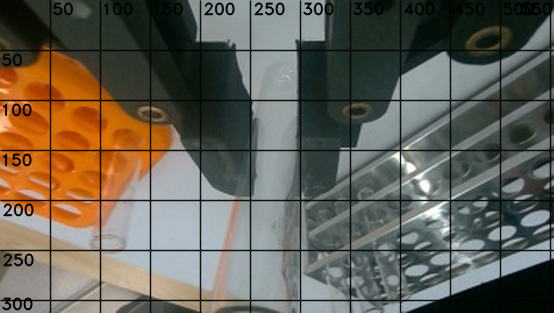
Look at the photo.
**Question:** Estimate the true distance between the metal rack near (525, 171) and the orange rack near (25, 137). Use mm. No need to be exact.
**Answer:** 286 millimetres

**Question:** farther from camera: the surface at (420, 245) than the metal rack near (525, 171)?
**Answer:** yes

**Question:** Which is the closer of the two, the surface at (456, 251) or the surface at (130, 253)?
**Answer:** the surface at (456, 251)

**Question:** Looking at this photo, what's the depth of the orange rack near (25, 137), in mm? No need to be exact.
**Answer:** 210 millimetres

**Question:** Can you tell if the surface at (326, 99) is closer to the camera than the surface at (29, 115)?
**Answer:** yes

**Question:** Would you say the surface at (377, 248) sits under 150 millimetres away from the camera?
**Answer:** no

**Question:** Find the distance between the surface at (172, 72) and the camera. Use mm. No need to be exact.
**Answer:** 69 millimetres

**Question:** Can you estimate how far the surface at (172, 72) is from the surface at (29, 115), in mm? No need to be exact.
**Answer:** 176 millimetres

